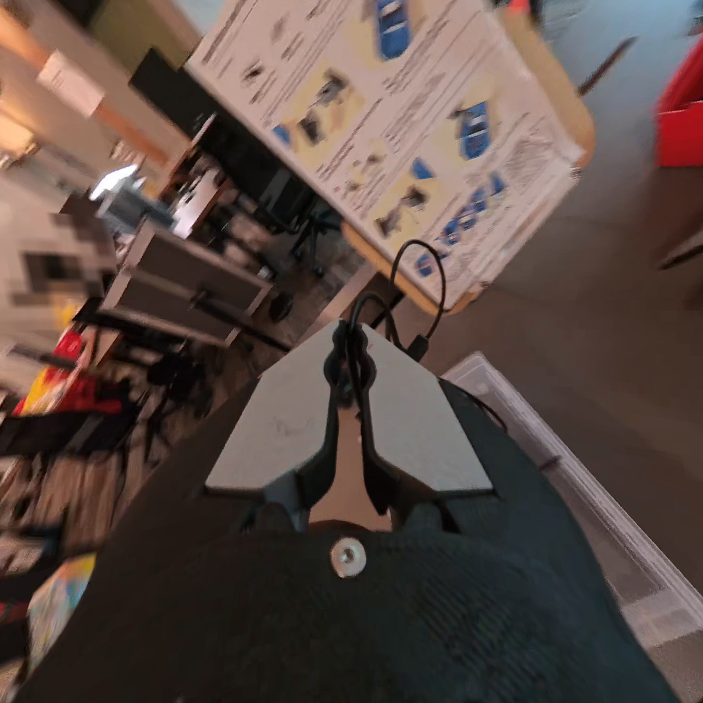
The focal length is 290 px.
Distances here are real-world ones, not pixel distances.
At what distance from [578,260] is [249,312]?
731mm

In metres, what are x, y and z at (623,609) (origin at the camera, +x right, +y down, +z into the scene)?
(0.278, 0.264, 0.301)

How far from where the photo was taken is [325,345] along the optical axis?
0.365 ft

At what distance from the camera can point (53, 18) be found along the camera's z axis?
14.732 ft

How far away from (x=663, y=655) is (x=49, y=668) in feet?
1.566

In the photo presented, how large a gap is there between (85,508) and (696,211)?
4655mm

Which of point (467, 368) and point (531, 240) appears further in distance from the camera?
point (531, 240)

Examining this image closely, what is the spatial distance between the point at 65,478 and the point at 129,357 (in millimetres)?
2783

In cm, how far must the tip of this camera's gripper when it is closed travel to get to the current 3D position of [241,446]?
9.2

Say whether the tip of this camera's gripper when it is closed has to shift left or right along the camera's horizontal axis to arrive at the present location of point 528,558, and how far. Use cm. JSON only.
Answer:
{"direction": "right", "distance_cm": 3.2}

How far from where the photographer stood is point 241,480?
0.066 m

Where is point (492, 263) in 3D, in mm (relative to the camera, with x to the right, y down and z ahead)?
(202, -126, 424)

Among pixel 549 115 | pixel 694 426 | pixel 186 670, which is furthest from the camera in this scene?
pixel 549 115

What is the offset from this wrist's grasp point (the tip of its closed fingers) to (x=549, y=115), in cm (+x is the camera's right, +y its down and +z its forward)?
(26.5, -30.1, 24.2)

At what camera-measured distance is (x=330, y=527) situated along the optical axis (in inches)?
20.28

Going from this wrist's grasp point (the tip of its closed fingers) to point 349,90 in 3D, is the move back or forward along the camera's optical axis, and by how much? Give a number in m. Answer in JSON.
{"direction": "forward", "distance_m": 0.204}

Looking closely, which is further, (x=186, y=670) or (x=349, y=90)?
(x=349, y=90)

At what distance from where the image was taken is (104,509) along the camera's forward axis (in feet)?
9.459

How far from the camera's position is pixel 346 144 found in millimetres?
371

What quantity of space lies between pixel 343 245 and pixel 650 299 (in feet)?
6.316

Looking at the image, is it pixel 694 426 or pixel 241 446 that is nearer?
pixel 241 446

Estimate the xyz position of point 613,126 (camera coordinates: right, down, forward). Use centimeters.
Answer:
(43.8, -37.6, 49.3)

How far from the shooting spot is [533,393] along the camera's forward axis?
0.420 meters

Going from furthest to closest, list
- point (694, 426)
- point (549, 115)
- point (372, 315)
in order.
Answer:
point (372, 315) → point (549, 115) → point (694, 426)

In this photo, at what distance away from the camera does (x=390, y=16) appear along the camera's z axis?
33.9 cm

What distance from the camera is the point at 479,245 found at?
426 mm

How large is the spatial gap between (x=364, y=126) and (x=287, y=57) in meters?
0.111
